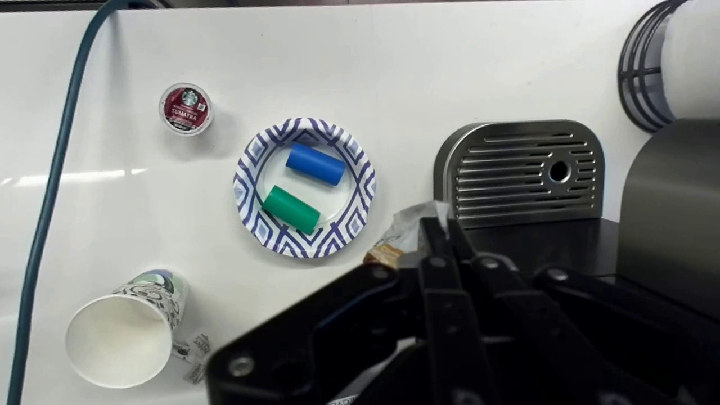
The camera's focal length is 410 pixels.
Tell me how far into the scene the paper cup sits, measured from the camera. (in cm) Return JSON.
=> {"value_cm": 41.2}
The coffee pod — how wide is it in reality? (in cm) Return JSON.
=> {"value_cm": 4.8}
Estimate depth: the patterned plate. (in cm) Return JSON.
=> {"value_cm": 45.6}
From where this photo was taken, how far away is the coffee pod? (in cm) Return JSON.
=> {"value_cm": 39.9}
